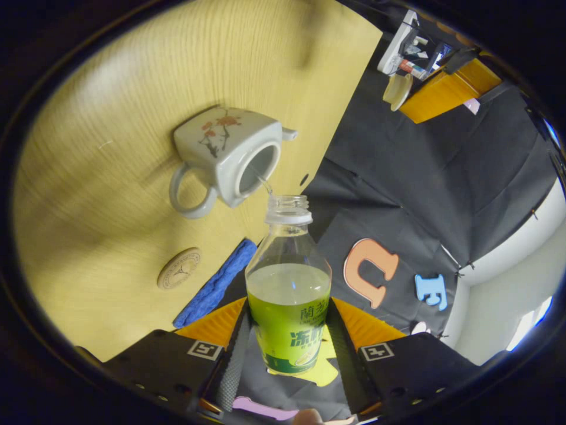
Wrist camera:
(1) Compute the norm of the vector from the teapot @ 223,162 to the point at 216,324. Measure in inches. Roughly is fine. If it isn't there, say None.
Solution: About 4 in
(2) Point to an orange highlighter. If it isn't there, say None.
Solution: None
